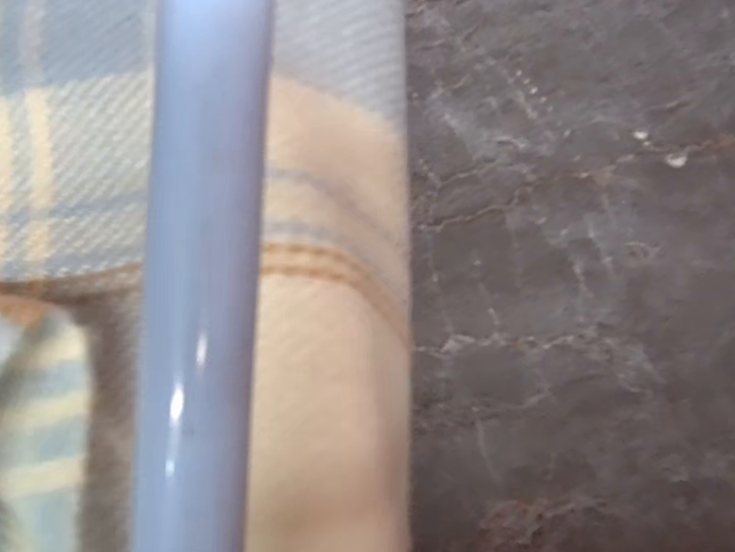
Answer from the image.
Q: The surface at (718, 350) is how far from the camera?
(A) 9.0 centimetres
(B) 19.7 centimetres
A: B
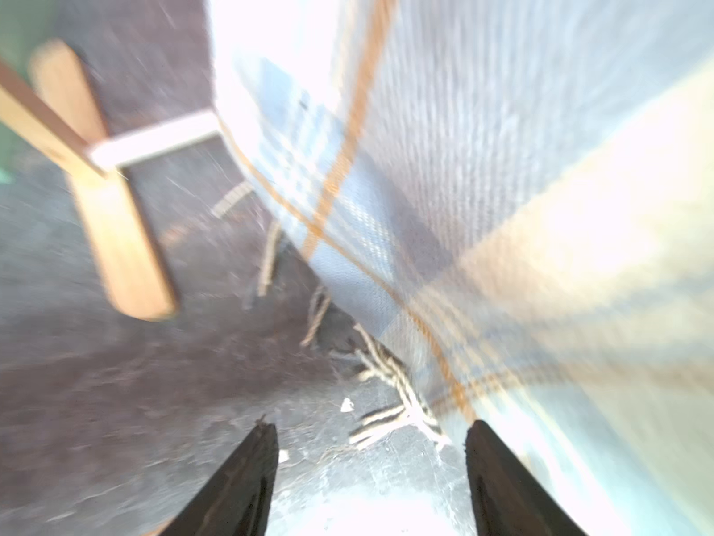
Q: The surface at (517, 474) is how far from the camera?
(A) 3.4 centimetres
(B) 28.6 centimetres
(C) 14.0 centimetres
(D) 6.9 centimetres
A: D
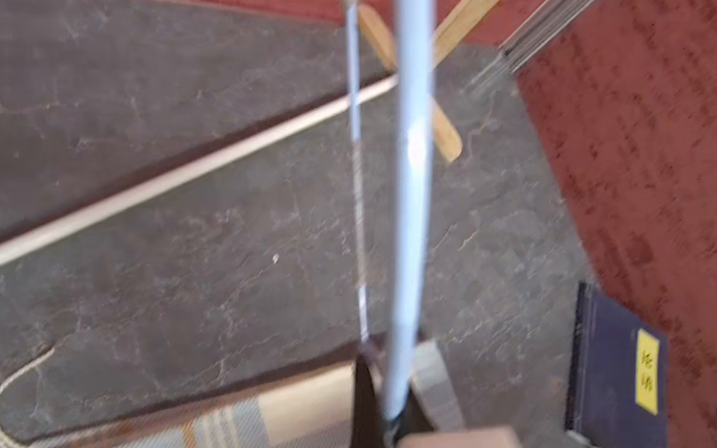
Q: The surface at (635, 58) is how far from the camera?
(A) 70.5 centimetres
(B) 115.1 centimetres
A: A
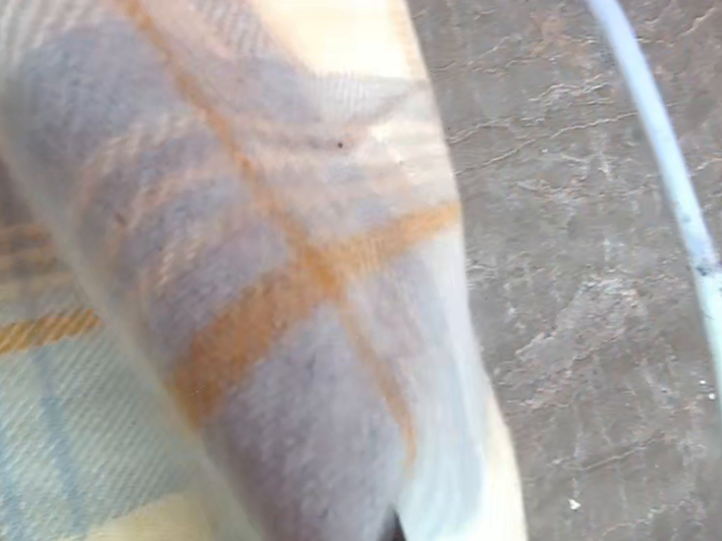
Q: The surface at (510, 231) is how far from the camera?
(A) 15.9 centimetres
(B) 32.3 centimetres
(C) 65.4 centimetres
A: B
